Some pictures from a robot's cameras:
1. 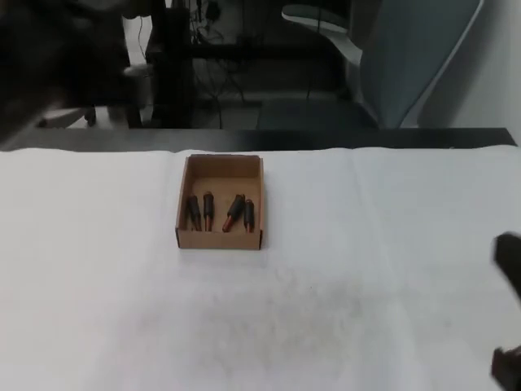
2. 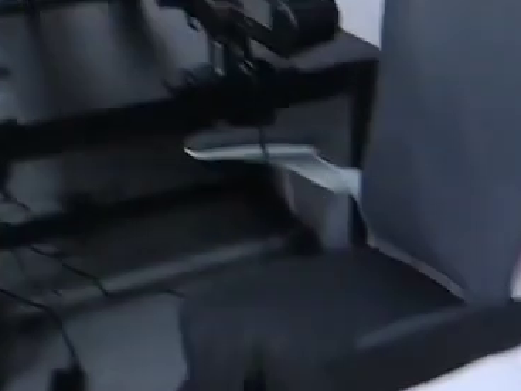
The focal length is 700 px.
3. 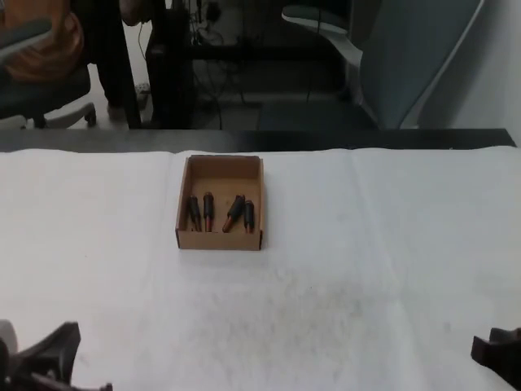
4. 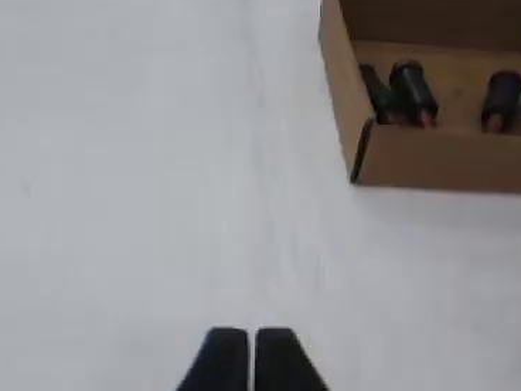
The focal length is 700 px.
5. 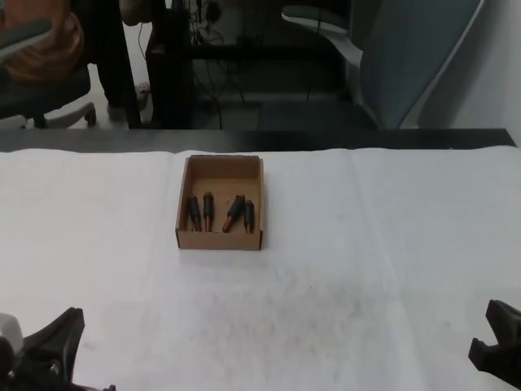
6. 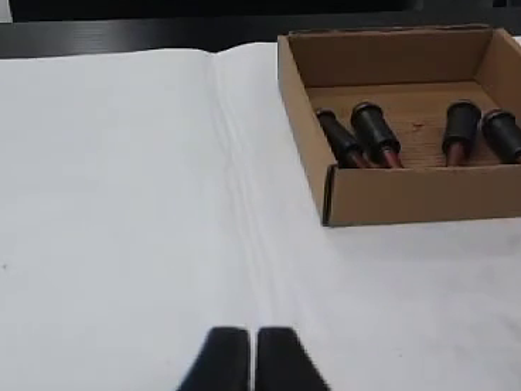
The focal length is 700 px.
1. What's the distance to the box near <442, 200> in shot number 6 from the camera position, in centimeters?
37
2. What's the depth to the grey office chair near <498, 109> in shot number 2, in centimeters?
99
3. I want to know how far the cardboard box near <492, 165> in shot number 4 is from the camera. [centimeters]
36
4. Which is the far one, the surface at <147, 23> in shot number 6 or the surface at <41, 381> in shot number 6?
surface at <147, 23> in shot number 6
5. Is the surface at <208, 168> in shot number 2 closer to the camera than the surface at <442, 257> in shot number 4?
Nope
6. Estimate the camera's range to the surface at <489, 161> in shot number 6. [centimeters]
42
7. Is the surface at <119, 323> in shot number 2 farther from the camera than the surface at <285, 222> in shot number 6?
Yep
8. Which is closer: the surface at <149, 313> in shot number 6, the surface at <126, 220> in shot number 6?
surface at <149, 313> in shot number 6
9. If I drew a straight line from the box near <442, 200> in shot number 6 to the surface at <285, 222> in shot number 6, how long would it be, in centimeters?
8
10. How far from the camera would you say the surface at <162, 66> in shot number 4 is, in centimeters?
42
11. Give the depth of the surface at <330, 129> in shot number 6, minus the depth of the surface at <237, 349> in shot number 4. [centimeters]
31
